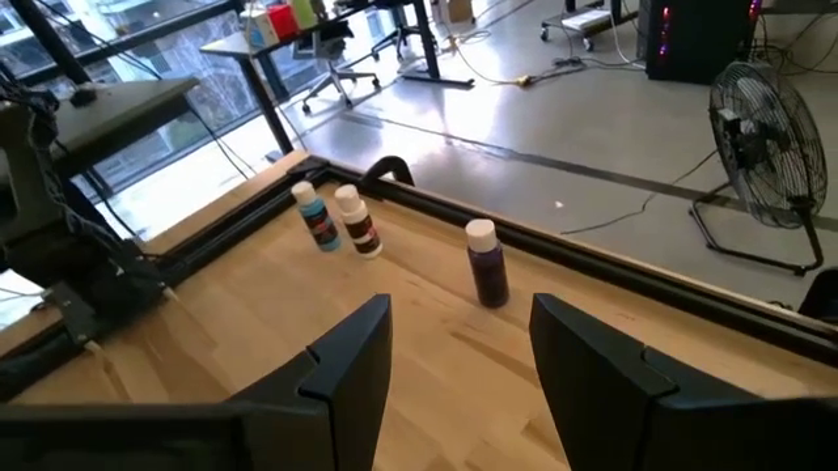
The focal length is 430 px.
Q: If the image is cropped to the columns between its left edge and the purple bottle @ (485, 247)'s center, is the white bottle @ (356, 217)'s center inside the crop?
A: yes
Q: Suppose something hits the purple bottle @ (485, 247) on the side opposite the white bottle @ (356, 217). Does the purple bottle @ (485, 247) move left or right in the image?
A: left
